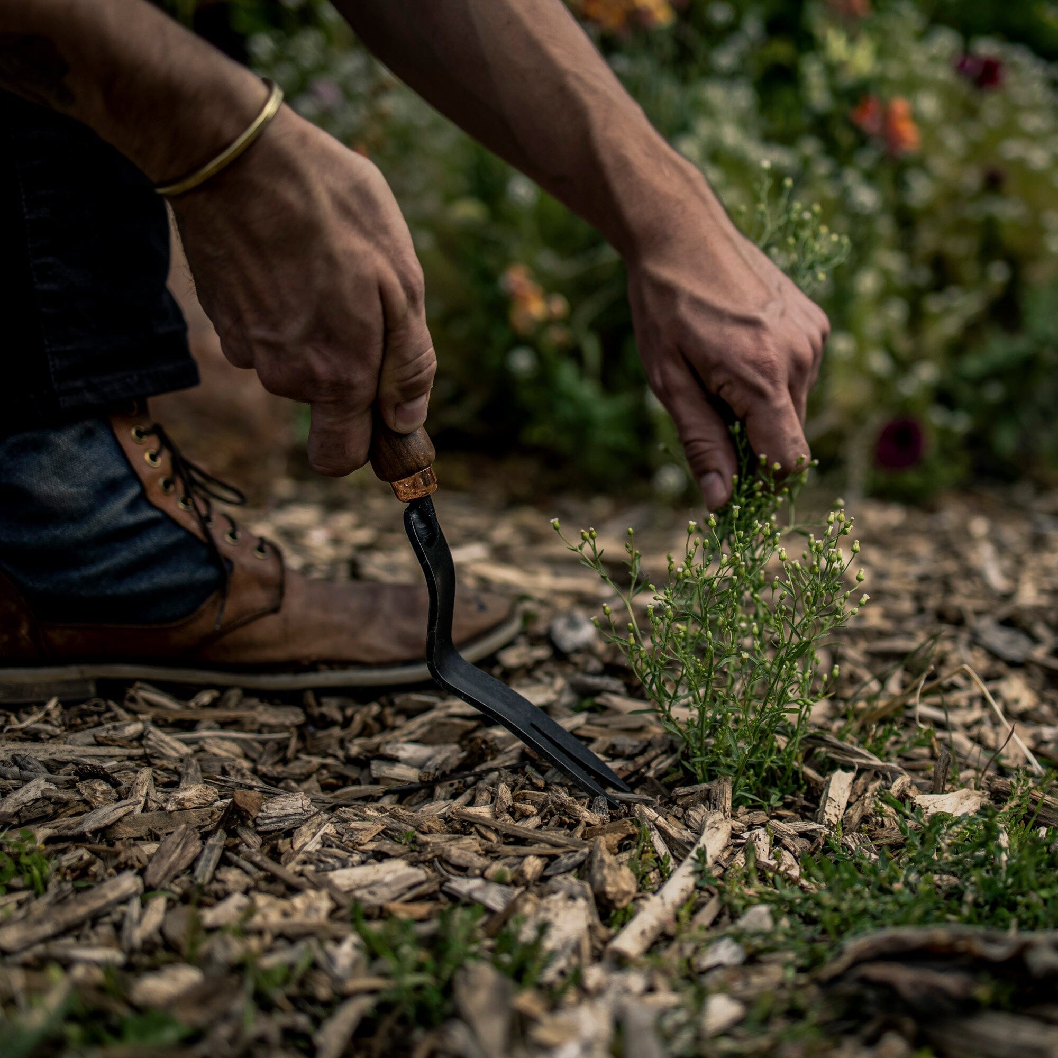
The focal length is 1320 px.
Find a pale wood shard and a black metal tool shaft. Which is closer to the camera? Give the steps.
Pale wood shard: pixel (671, 892), depth: about 63.3 cm
Black metal tool shaft: pixel (441, 587), depth: about 72.3 cm
Comparison: 63.3 < 72.3
Closer: pale wood shard
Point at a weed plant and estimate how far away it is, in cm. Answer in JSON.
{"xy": [736, 627], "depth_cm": 68.6}
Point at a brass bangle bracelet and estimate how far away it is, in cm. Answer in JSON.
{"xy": [229, 149], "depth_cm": 58.7}
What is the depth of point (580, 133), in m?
0.753
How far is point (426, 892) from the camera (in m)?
0.629
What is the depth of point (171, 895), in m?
0.618
